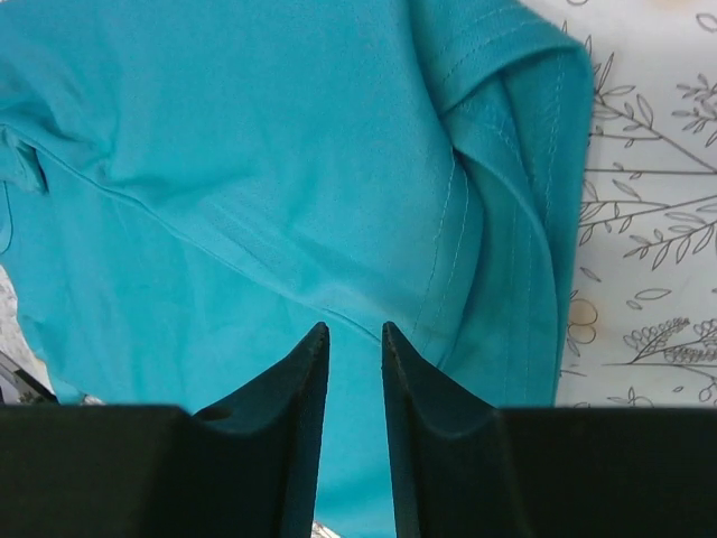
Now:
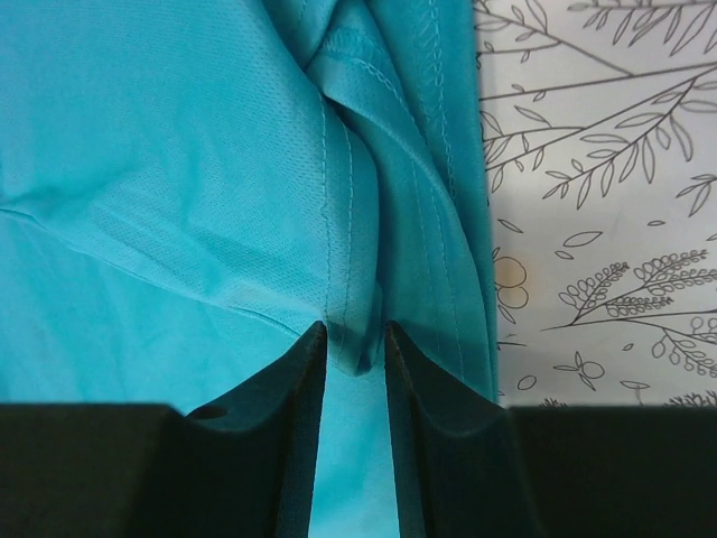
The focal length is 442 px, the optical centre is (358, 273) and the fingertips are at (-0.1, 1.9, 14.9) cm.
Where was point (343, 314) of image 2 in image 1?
[431, 329]
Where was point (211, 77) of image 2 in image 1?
[354, 116]
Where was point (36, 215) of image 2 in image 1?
[145, 201]
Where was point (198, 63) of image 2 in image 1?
[344, 102]
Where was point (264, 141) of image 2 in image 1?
[392, 176]
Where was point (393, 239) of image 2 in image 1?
[484, 270]
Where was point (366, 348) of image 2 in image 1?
[441, 360]
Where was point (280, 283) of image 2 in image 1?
[377, 293]
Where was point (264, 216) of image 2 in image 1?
[372, 235]
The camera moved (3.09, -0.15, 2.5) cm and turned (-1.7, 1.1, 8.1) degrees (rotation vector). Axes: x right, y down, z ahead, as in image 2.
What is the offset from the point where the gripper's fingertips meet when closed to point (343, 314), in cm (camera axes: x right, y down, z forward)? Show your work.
Match in image 1: (431, 329)
Lens distortion: small
Without the rotation = (431, 329) rotated by (1.7, -1.1, -8.1) degrees = (428, 305)
Disparity in x = 428 - 343 = 85 px
Pixels from centre = 428 - 358 = 70 px
Depth = (focal length * move right - pixels from centre * move ahead) / disparity = (442 * 3.09 - 70 * 2.5) / 85 = (1365.78 - 175) / 85 = 1190.78 / 85 = 14.0 cm
Right of the camera = (x - centre x) * depth / focal length = (343 - 358) * 14.0 / 442 = -0.5 cm
Down from the camera = (y - centre y) * depth / focal length = (314 - 273) * 14.0 / 442 = 1.3 cm
From the fingertips = (right, down, depth) - fingertips = (-0.5, 1.3, 14.0) - (-0.1, 1.9, 14.9) = (-0.4, -0.6, -0.9) cm
Between the fingers? maybe
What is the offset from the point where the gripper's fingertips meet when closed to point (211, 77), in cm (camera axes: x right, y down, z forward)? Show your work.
Match in image 1: (354, 116)
Lens distortion: small
Without the rotation = (354, 116) rotated by (1.7, -1.1, -8.1) degrees = (322, 104)
Disparity in x = 322 - 211 = 111 px
Pixels from centre = 322 - 358 = -36 px
Depth = (focal length * move right - pixels from centre * move ahead) / disparity = (442 * 3.09 - (-36) * 2.5) / 111 = (1365.78 - (-90)) / 111 = 1455.78 / 111 = 13.1 cm
Right of the camera = (x - centre x) * depth / focal length = (211 - 358) * 13.1 / 442 = -4.4 cm
Down from the camera = (y - centre y) * depth / focal length = (77 - 273) * 13.1 / 442 = -5.8 cm
From the fingertips = (right, down, depth) - fingertips = (-4.4, -5.8, 13.1) - (-0.1, 1.9, 14.9) = (-4.3, -7.7, -1.8) cm
Between the fingers? no
